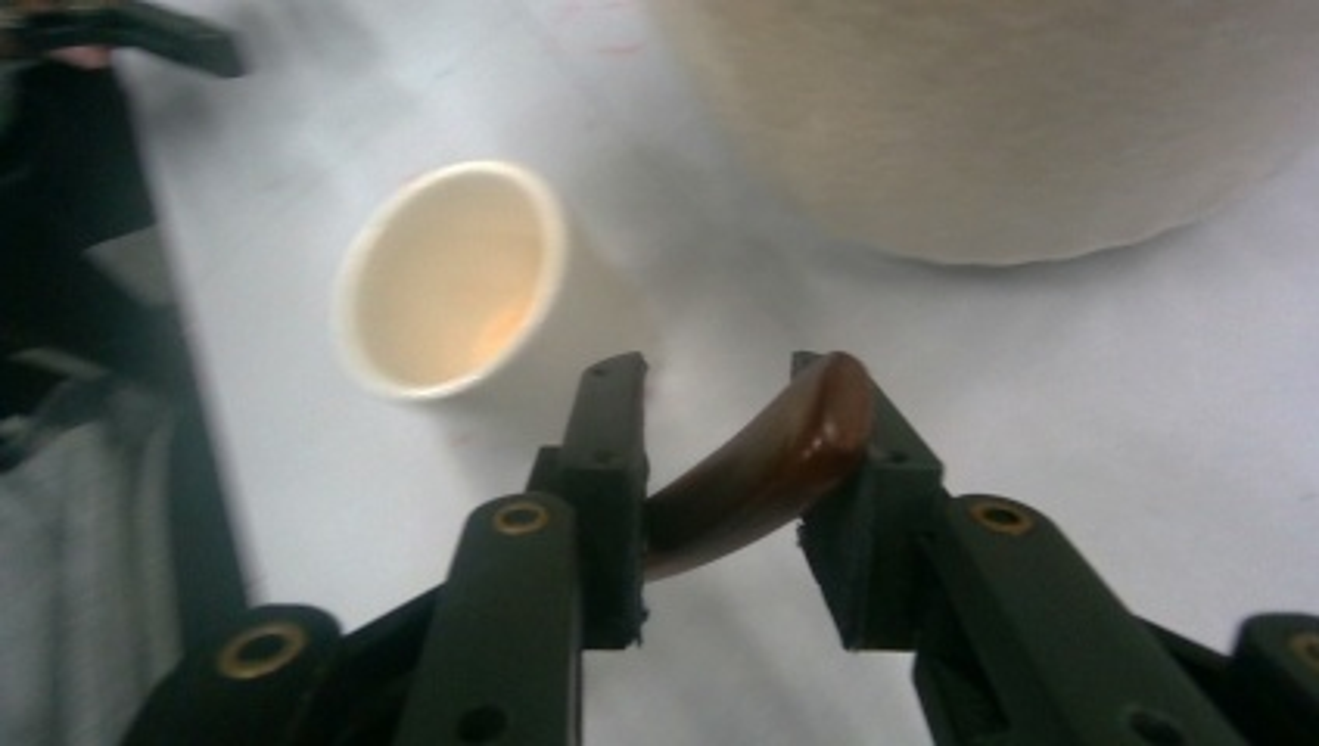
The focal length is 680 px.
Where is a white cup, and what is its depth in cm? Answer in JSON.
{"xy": [483, 306], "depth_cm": 20.4}
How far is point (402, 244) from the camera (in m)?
0.177
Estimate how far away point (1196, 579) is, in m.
0.146
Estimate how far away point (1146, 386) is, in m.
0.161
